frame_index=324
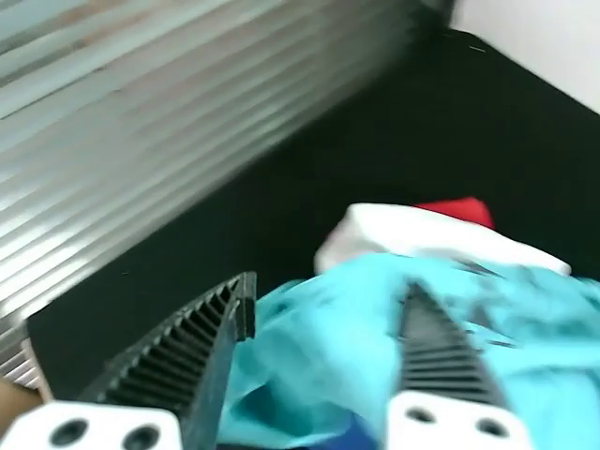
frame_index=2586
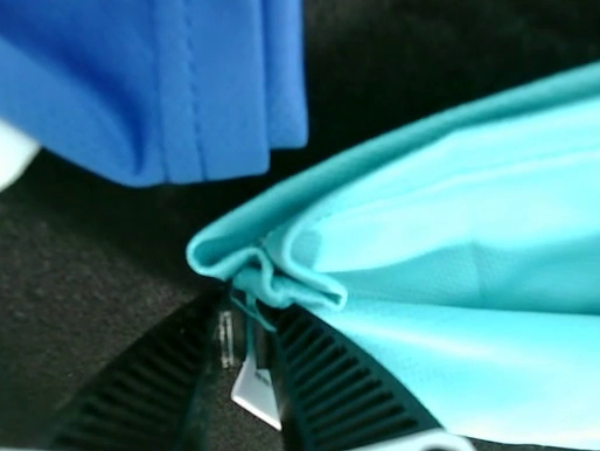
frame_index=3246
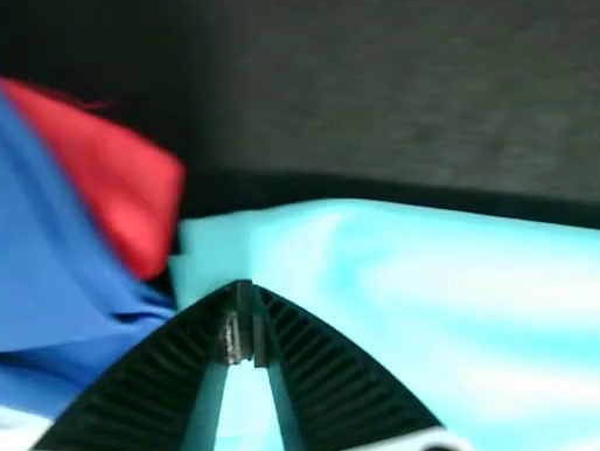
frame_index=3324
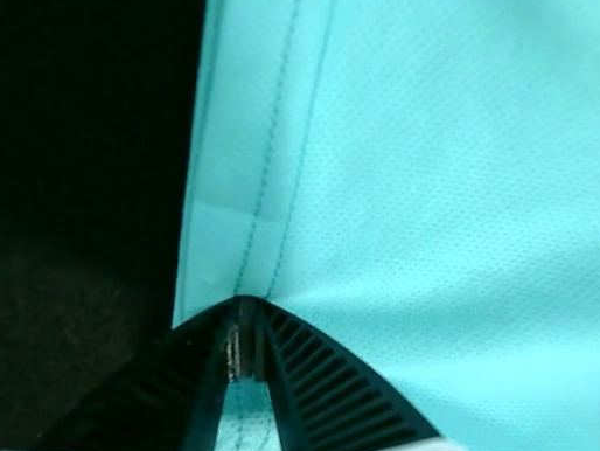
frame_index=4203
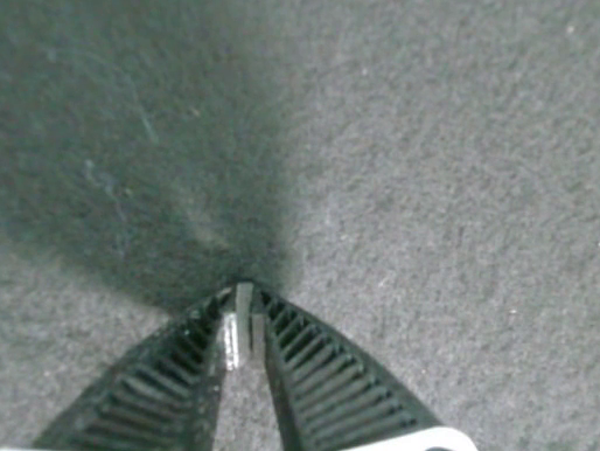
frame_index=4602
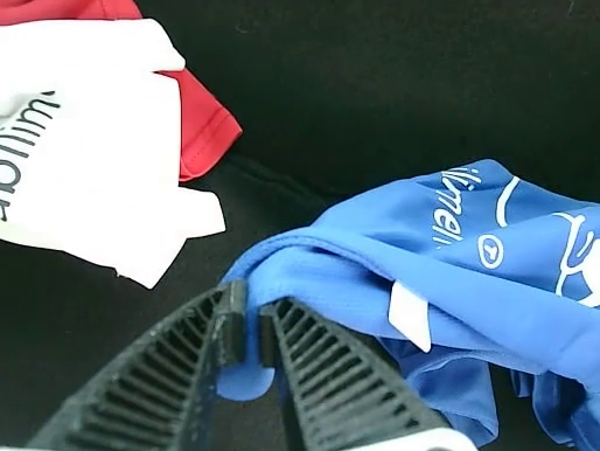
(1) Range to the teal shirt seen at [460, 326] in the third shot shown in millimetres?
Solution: ~146 millimetres
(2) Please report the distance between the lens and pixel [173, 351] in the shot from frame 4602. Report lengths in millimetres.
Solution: ~104 millimetres
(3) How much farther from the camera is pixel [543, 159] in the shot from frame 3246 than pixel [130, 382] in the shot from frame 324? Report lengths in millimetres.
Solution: 54 millimetres
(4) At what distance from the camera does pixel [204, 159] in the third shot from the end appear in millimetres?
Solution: ~126 millimetres
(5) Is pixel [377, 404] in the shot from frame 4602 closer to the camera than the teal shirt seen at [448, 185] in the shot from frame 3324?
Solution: Yes
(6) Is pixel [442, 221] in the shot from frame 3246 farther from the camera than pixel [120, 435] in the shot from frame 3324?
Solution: Yes
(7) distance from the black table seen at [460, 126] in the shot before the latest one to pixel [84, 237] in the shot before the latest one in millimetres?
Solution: ~101 millimetres
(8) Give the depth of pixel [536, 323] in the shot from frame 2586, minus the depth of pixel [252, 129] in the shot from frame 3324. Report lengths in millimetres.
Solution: 23 millimetres
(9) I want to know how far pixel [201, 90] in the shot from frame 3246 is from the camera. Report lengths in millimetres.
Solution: ~133 millimetres
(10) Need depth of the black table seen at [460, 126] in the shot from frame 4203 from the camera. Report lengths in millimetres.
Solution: ~139 millimetres
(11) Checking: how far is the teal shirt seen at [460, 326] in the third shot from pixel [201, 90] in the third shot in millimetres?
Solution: ~94 millimetres
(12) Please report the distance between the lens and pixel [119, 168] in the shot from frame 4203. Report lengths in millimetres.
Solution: ~133 millimetres
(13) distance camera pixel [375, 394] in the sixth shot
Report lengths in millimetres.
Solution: ~92 millimetres
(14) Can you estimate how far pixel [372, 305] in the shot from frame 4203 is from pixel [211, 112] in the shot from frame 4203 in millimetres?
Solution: ~66 millimetres
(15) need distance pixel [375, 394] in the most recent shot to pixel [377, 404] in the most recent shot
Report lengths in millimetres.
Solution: ~3 millimetres
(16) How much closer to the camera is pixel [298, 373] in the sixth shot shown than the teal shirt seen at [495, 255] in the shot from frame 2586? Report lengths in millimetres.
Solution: 41 millimetres
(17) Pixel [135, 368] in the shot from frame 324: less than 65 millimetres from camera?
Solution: No
